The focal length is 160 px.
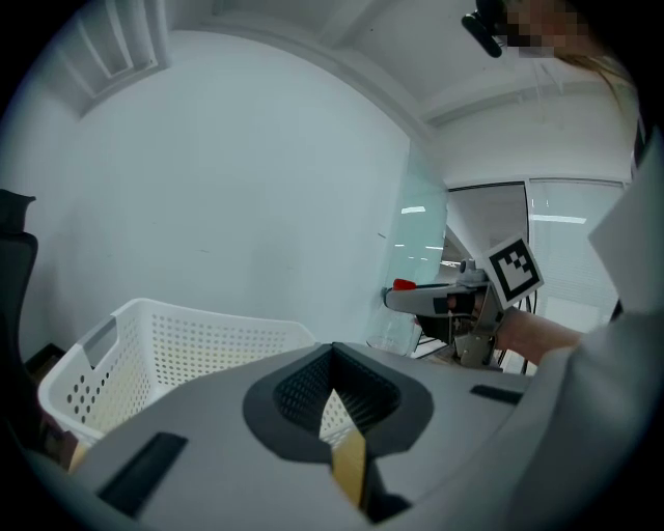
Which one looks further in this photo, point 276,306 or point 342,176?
point 342,176

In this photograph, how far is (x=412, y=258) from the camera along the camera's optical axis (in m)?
1.33

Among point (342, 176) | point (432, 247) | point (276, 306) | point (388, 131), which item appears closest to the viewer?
point (276, 306)

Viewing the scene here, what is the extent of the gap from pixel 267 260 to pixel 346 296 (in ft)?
1.86

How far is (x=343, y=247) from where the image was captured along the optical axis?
3.290ft

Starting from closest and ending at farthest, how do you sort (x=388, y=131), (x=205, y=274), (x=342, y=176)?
(x=205, y=274) → (x=342, y=176) → (x=388, y=131)

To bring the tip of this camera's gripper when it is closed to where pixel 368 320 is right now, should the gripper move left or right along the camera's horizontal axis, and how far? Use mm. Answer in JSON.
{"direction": "right", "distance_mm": 291}

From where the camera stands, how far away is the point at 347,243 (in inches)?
39.70

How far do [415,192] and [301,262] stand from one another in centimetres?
120.6

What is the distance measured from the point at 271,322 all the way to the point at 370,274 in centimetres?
93.2

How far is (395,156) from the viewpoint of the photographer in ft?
3.78

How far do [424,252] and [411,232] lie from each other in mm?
302

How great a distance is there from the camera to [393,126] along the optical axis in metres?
1.11

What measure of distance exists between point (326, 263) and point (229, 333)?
71.6cm

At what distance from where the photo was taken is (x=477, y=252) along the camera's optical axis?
3074 millimetres

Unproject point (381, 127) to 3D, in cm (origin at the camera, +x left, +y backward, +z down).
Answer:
(-41.7, -103.5, -118.1)

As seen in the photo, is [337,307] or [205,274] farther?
[337,307]

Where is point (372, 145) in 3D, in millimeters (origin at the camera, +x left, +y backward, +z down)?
(-317, -1016, -934)

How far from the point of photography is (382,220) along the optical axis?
114.5 centimetres

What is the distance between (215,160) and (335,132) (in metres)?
0.75

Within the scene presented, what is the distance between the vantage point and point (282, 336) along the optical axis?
33.9 centimetres

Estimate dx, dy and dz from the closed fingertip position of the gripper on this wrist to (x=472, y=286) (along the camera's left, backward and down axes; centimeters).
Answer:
(-15.5, -3.6, -3.0)

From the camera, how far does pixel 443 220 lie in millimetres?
1561

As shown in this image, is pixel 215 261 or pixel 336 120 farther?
pixel 336 120

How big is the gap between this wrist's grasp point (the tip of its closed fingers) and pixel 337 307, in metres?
0.96

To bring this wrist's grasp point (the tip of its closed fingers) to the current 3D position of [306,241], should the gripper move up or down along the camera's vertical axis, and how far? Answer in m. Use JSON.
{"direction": "up", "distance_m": 0.196}

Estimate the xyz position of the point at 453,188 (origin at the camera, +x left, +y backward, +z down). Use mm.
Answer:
(-1506, -1531, -967)
